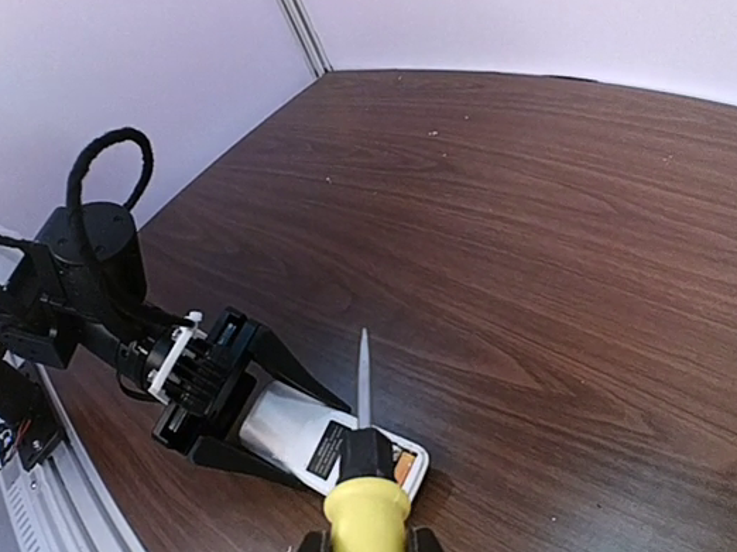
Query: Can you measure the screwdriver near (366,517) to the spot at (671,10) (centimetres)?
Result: 62.4
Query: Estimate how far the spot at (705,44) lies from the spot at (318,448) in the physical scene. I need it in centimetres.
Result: 60.4
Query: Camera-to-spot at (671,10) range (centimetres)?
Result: 43.4
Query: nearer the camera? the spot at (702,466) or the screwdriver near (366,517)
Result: screwdriver near (366,517)
